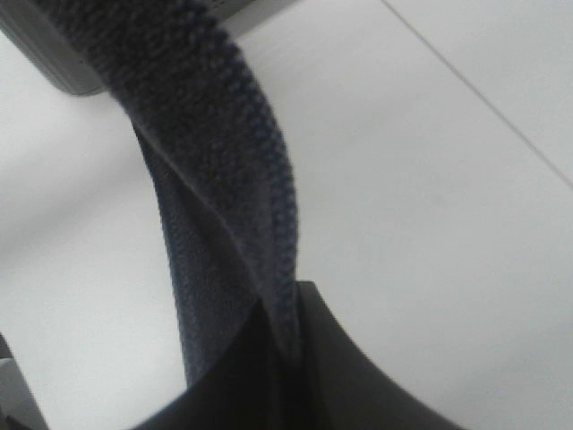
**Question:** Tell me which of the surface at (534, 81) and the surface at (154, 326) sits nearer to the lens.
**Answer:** the surface at (154, 326)

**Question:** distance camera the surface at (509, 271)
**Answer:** 0.494 meters

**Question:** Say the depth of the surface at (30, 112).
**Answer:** 0.514 meters

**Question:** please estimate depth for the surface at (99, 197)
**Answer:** 0.488 meters

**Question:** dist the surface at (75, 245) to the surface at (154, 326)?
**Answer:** 0.120 meters

